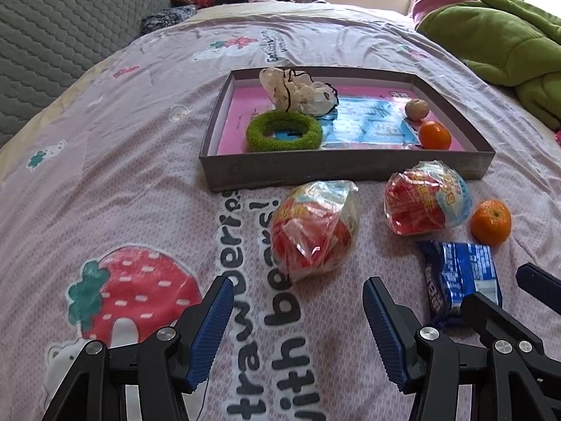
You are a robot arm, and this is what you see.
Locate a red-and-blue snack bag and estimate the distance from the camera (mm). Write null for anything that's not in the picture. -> (427, 198), 161 millimeters
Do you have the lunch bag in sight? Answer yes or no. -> no
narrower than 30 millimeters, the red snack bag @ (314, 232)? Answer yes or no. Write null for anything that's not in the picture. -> no
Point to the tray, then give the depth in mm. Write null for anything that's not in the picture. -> (348, 172), 230 millimeters
